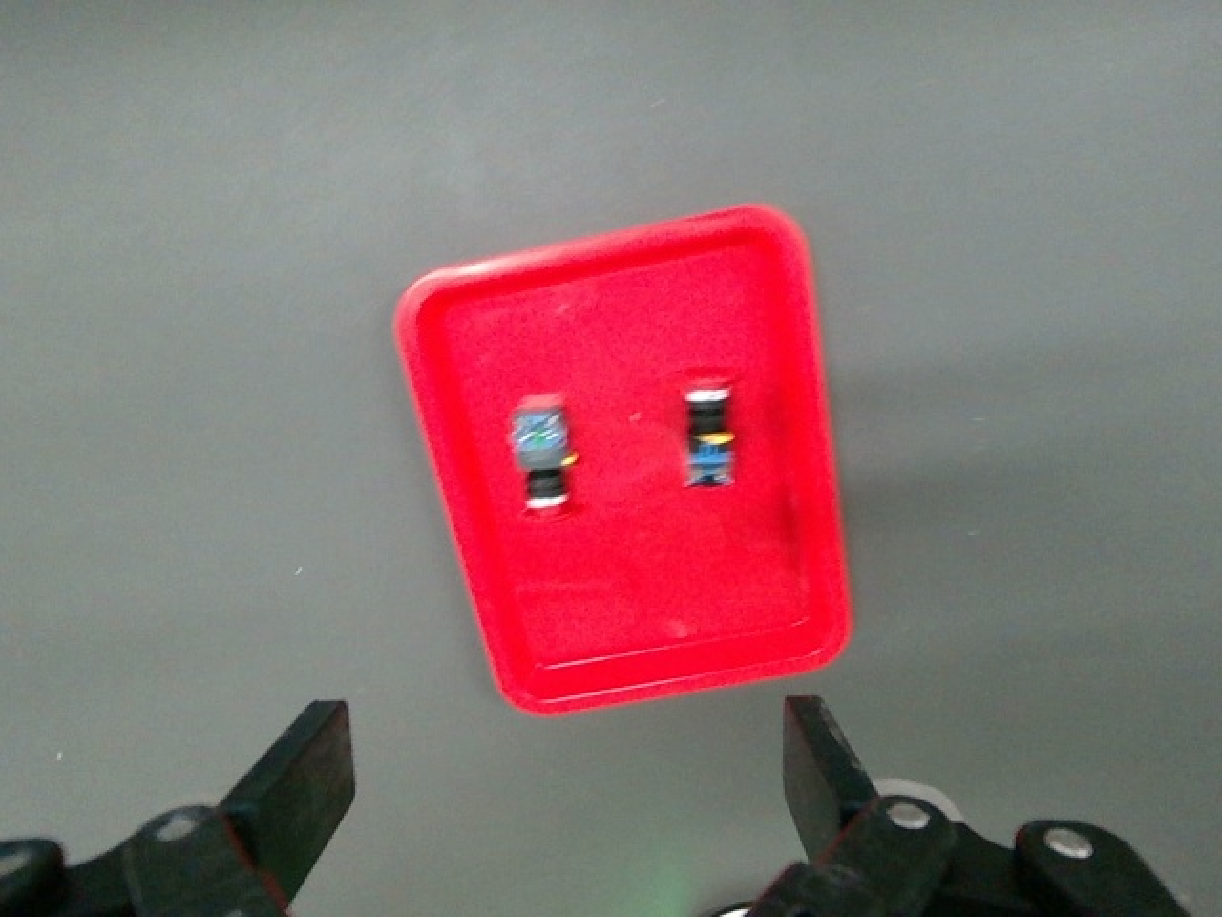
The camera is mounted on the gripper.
> the red tray how wide
(1) 26.9 cm
(2) 41.1 cm
1
